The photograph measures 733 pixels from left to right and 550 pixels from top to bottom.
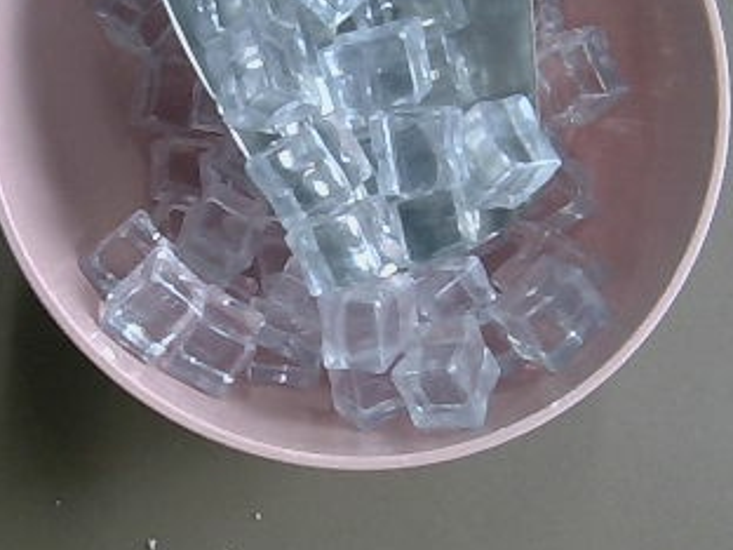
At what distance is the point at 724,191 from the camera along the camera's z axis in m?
0.402

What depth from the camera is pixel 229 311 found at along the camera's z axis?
1.036 feet

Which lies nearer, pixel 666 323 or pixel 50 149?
pixel 50 149

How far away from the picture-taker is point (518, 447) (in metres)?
0.380

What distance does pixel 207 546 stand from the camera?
360 mm

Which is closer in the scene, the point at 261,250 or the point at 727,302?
the point at 261,250

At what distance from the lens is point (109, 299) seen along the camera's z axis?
0.301 m

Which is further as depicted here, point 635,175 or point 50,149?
point 635,175

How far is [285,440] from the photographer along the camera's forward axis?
0.943ft

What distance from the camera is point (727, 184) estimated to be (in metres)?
0.402

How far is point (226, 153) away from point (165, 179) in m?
0.031

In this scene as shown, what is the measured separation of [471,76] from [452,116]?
1.6cm

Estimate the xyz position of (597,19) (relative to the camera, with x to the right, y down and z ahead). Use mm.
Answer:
(69, -76, 345)

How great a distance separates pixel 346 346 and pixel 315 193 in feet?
0.143

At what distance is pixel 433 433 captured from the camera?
11.59 inches

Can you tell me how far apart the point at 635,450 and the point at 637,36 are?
0.140m

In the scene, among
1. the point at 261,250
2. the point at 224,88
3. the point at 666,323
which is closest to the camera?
the point at 224,88

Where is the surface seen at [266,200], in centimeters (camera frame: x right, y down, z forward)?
(-2.9, -2.2, 31.8)

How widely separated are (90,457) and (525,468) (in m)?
0.150

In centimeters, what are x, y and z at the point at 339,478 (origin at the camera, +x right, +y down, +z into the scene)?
(-0.9, 7.0, 37.0)

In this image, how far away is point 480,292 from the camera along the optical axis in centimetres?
31.2

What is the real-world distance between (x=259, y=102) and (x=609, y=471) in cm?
18.4

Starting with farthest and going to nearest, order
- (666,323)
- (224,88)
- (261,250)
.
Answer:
(666,323), (261,250), (224,88)
